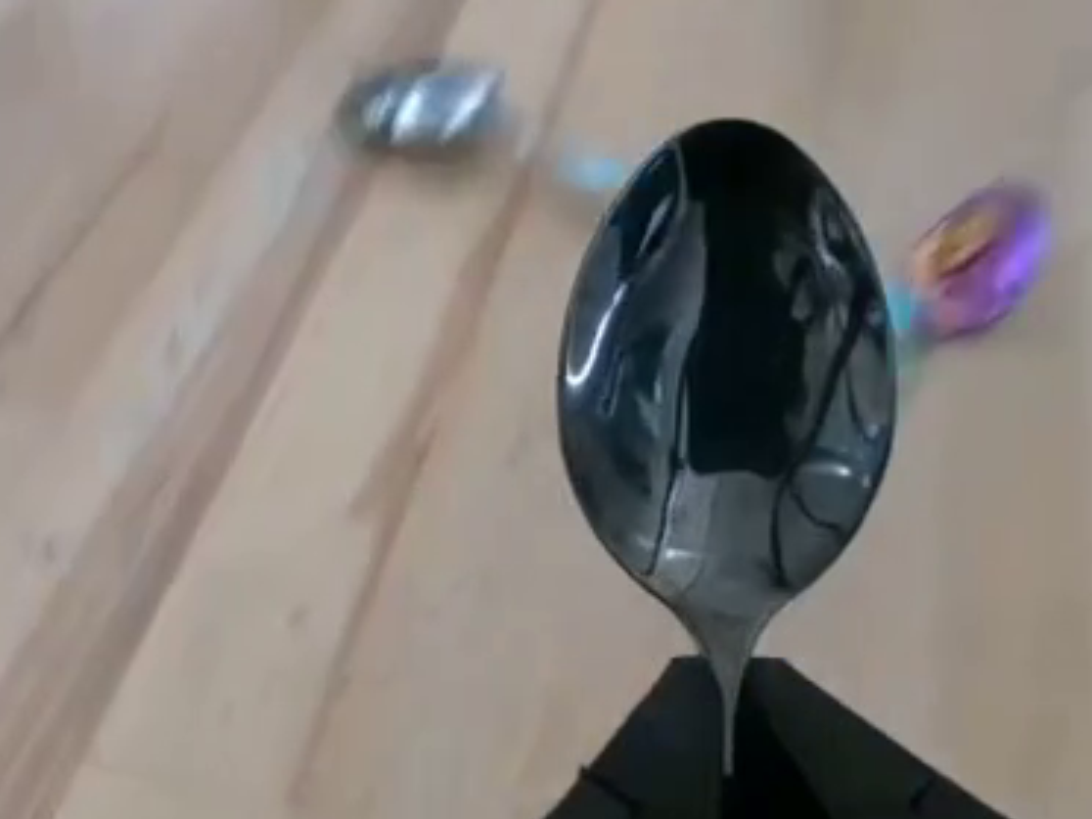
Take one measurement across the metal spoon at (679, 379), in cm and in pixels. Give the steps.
Actual size ~ 4.1 cm
Endpoints: (569, 306), (868, 504)
Size in pixels = sqrt((868 - 569)**2 + (504 - 306)**2) = 359 px
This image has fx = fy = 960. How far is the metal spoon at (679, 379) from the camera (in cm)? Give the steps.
Distance = focal length * actual size / size in pixels = 960 * 4.1 / 359 = 11.0 cm
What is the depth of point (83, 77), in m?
0.30
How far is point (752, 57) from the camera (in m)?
0.35
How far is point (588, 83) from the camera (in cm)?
33.4
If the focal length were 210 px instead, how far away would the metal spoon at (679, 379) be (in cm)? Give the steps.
Distance = focal length * actual size / size in pixels = 210 * 4.1 / 359 = 2.4 cm
